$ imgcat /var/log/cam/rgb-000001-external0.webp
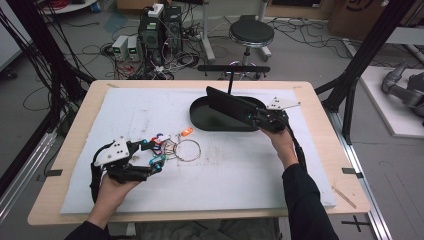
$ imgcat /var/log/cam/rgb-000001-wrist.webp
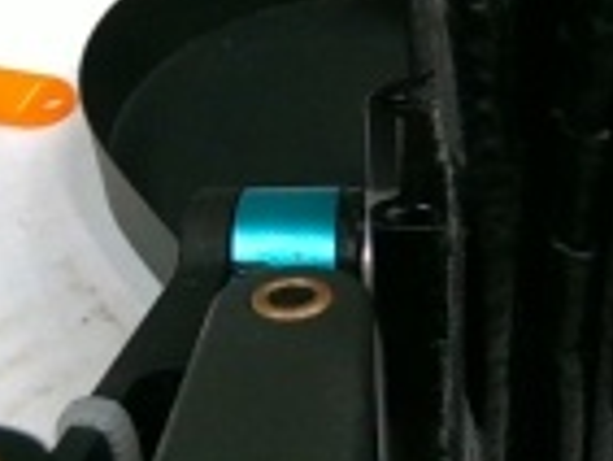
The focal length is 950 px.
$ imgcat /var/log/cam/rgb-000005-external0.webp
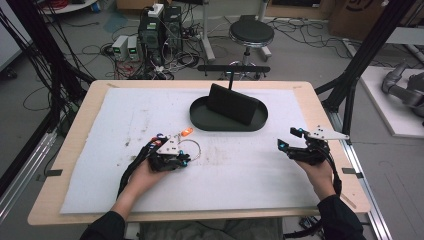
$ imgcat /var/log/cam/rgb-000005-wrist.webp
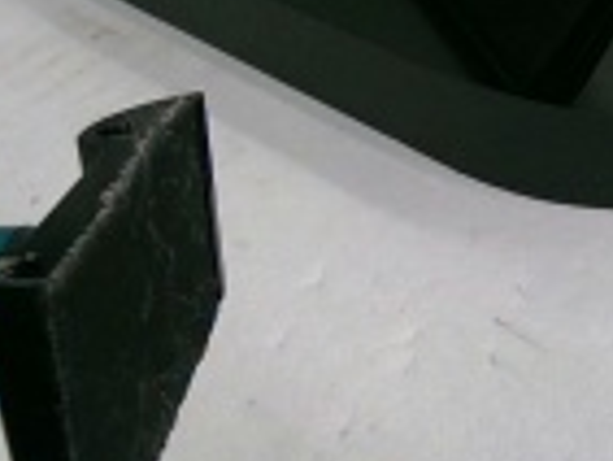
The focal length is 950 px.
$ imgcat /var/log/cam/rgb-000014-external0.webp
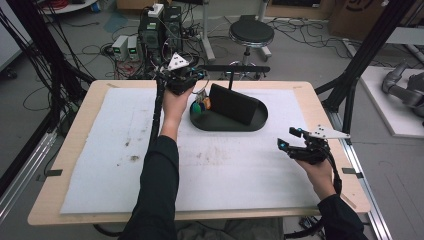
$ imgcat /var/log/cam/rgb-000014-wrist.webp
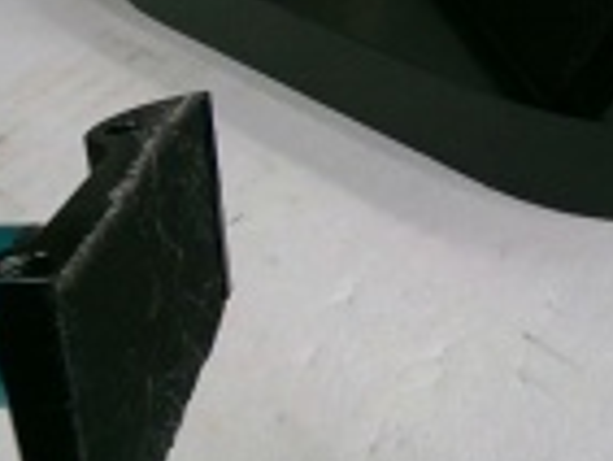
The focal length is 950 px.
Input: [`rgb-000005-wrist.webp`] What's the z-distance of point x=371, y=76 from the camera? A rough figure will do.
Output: 10 in.
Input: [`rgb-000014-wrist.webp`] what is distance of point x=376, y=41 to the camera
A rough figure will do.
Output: 12 in.
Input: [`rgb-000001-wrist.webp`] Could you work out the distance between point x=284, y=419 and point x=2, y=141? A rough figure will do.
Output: 9 in.
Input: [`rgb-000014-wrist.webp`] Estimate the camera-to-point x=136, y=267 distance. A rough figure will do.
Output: 4 in.
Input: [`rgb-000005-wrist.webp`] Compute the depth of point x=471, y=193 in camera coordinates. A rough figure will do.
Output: 9 in.
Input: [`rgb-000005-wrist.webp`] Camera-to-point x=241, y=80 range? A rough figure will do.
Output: 11 in.
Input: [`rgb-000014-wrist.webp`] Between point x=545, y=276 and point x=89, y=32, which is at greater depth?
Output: Point x=89, y=32.
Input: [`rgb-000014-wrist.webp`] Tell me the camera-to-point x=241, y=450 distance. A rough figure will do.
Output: 8 in.
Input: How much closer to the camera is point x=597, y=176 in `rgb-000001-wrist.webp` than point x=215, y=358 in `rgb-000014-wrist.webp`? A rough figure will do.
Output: 6 in.
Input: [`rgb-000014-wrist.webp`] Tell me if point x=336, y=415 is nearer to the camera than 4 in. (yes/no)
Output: No.
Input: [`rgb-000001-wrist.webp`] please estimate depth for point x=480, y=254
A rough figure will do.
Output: 3 in.
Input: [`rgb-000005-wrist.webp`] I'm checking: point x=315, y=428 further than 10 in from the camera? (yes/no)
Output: No.
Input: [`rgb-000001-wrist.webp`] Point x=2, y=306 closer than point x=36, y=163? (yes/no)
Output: Yes.
